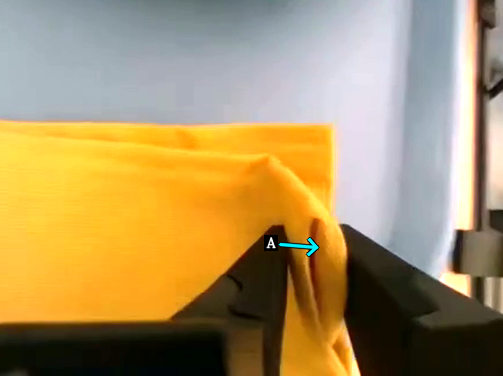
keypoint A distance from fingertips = 2 centimeters.
